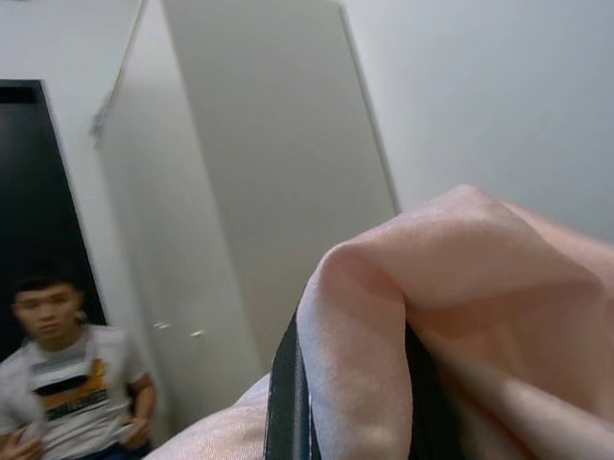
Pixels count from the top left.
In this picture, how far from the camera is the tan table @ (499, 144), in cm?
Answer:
I don't see any tan table in this image.
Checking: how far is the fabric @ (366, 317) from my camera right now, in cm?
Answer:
about 6.8 cm
